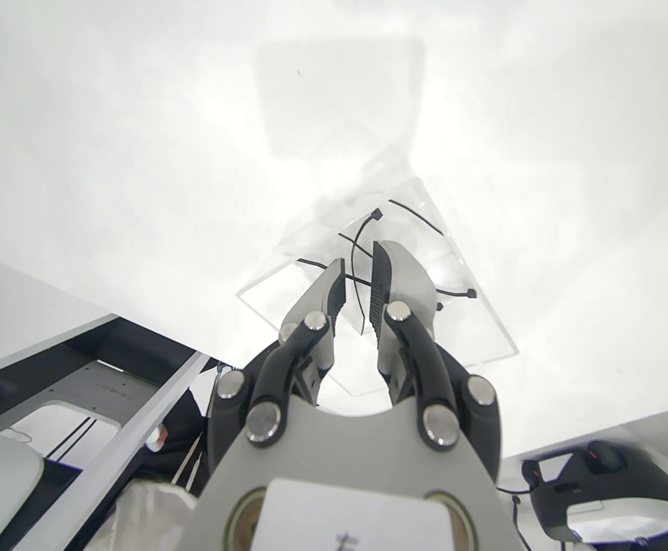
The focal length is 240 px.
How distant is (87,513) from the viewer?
28.0 cm

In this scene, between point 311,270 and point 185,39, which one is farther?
point 311,270

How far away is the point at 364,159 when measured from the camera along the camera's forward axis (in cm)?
10.8

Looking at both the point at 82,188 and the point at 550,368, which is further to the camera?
the point at 550,368

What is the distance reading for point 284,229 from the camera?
0.13 metres

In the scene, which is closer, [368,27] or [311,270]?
[368,27]

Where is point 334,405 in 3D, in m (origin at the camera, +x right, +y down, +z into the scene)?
(-0.020, 0.146, 0.230)

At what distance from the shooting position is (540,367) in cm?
16.5

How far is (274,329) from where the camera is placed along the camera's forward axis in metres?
0.18

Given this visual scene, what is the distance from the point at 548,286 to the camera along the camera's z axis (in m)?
0.13

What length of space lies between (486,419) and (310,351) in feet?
0.18

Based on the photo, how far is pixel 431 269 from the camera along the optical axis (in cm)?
13.4

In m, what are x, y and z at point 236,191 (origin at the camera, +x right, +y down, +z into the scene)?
(-0.063, -0.036, 0.125)

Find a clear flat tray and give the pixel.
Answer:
(484, 322)

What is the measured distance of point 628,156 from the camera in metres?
0.09

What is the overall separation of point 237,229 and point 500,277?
0.15 m

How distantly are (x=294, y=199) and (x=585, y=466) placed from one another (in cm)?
214.3

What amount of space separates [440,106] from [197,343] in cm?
24.6
